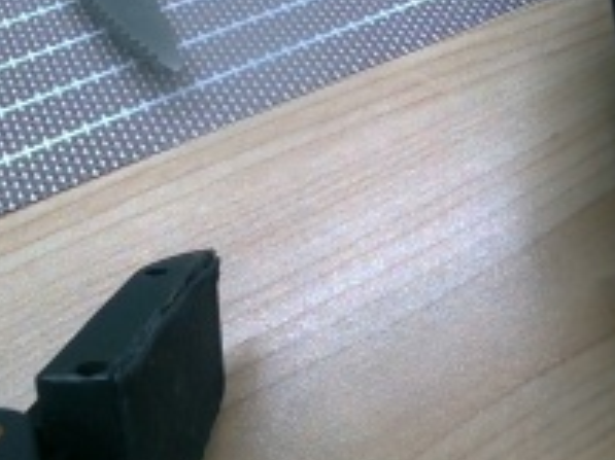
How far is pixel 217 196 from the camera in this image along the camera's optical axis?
12.5 cm

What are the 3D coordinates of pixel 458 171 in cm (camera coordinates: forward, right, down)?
(12.5, 2.9, -1.1)

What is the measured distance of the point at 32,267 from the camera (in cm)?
11.9

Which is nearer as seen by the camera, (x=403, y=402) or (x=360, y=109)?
(x=403, y=402)

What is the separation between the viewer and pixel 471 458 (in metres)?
0.097

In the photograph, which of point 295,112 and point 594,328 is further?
point 295,112

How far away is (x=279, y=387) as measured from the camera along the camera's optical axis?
105 millimetres

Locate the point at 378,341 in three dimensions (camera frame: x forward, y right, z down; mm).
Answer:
(108, 12, 18)

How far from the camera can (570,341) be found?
10.6 centimetres

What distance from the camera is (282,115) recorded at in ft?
0.442

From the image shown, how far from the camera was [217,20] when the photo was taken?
0.151m

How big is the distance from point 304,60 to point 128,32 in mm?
37

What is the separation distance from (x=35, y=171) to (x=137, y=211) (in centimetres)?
2.2

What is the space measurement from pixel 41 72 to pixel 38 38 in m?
0.010

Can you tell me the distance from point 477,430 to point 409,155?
0.176ft

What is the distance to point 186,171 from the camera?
128 millimetres

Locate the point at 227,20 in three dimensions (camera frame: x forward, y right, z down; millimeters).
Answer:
(150, -17, -46)

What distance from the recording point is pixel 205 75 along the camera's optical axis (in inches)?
5.57

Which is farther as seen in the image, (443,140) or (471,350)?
(443,140)

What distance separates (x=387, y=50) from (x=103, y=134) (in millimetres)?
60

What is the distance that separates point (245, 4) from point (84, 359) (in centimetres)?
10.5
